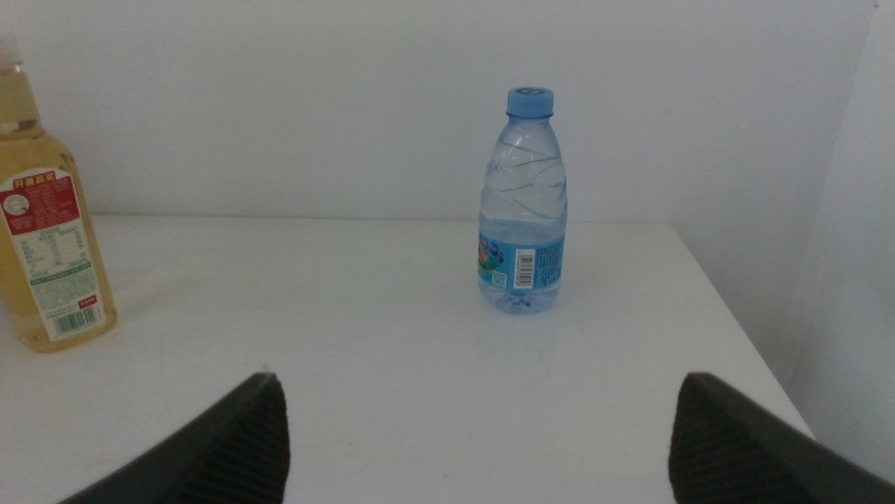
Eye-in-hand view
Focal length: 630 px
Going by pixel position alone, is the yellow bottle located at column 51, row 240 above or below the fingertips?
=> above
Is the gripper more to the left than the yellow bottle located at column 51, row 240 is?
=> no
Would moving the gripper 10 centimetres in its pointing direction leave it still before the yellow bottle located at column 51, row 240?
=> yes
